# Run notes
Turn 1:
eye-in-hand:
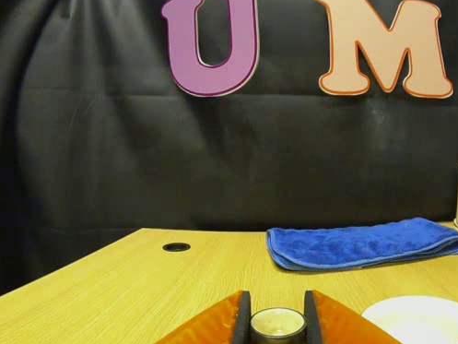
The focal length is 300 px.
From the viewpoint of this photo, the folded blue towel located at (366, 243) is 17.4 inches away.
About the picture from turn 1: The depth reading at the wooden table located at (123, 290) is 13.8 inches.
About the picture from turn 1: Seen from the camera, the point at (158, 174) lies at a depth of 27.7 inches.
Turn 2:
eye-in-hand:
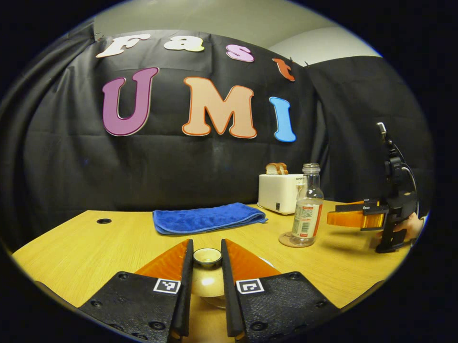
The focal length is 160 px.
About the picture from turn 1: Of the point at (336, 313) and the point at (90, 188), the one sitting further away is the point at (90, 188).
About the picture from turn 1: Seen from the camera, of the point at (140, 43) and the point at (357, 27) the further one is the point at (140, 43).
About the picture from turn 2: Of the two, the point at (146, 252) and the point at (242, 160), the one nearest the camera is the point at (146, 252).
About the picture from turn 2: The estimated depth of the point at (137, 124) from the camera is 19.6 inches.
